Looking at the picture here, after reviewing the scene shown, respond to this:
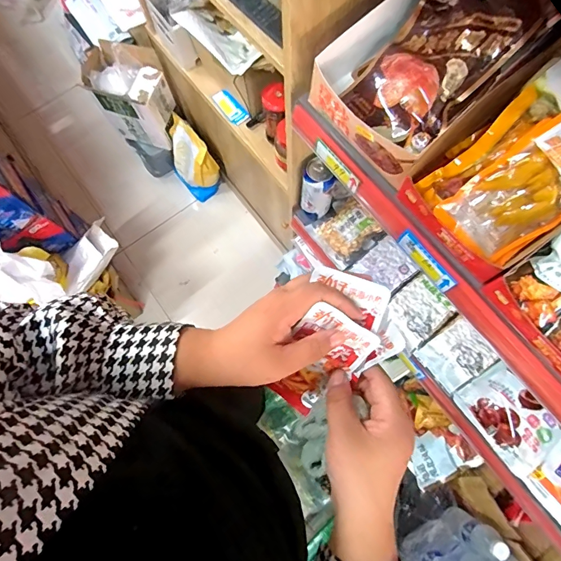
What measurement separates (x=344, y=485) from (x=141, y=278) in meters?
1.306

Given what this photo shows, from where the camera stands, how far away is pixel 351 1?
1.682 feet

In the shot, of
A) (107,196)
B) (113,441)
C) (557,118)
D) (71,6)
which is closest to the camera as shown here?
(113,441)

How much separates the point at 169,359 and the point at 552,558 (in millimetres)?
1038

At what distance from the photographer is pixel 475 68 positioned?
47.1cm

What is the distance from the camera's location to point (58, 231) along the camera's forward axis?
117.7 cm

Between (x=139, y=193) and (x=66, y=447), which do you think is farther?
(x=139, y=193)

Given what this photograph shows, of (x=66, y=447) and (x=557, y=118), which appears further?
(x=557, y=118)

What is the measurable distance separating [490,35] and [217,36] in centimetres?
55.7

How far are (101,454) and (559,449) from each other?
0.822 metres

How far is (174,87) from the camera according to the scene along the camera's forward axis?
129.5 cm

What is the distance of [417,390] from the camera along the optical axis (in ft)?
3.445

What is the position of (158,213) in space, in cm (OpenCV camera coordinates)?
(-47.3, -25.8, 155.0)

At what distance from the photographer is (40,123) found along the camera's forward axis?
1749 millimetres

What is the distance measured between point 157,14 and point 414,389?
113.4cm

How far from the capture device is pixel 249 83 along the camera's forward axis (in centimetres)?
85.9

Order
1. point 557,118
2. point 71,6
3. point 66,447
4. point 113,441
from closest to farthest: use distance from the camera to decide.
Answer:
point 66,447 < point 113,441 < point 557,118 < point 71,6

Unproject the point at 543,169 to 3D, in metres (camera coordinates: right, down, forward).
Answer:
(0.265, -0.112, 0.410)

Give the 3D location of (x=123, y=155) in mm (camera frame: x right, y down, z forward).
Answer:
(-684, -543, 1734)

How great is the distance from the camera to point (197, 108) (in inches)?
51.12

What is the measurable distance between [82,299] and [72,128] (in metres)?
1.692

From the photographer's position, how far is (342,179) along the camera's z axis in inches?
21.71

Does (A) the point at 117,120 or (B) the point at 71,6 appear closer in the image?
(B) the point at 71,6
